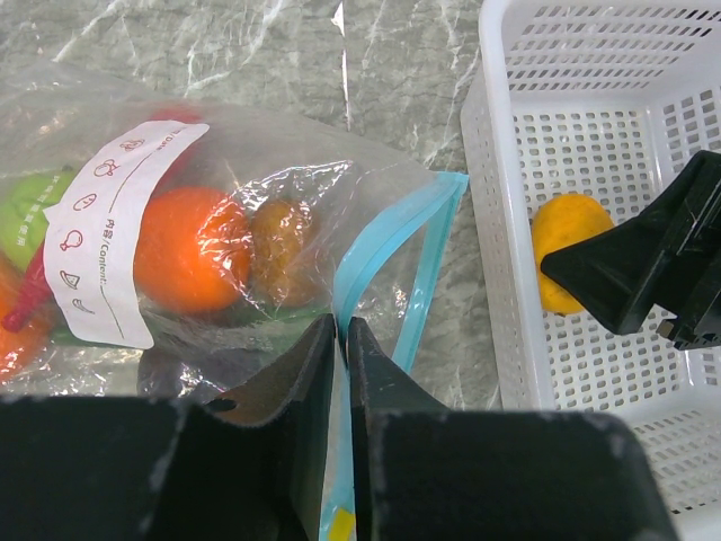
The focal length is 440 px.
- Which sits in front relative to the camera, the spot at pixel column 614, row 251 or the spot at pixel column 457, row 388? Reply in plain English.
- Comparing the spot at pixel column 614, row 251 with the spot at pixel column 457, row 388, the nearer to the camera is the spot at pixel column 614, row 251.
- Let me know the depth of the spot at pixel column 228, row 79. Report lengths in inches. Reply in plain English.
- The distance from the camera to the spot at pixel column 228, row 79 comes out to 12 in.
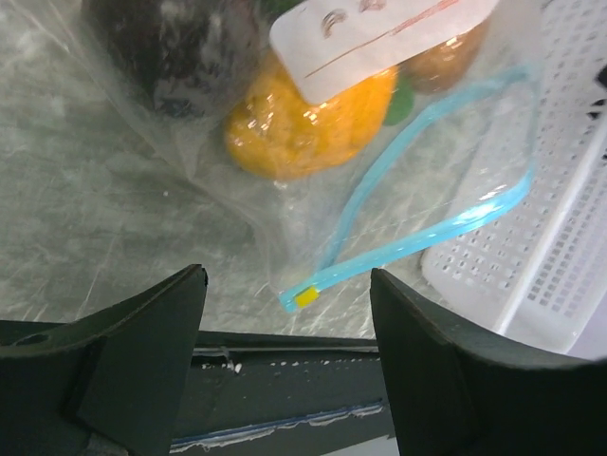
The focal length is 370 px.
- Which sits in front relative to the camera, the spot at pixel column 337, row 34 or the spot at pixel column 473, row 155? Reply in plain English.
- Comparing the spot at pixel column 337, row 34 with the spot at pixel column 473, row 155, the nearer to the camera is the spot at pixel column 337, row 34.
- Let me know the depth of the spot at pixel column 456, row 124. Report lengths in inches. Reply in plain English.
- The distance from the camera to the spot at pixel column 456, row 124 comes out to 13 in.
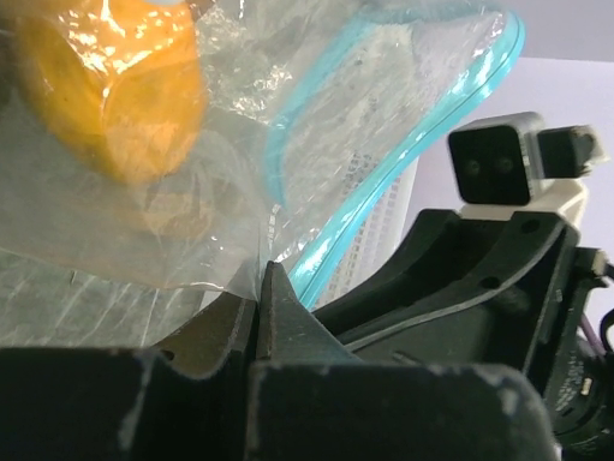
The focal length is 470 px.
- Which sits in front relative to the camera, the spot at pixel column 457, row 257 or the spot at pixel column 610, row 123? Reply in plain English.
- Comparing the spot at pixel column 457, row 257 with the spot at pixel column 610, row 123, the nearer to the camera is the spot at pixel column 457, row 257.
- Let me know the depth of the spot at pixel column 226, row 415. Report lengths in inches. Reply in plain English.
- The distance from the camera to the spot at pixel column 226, row 415 comes out to 2 in.
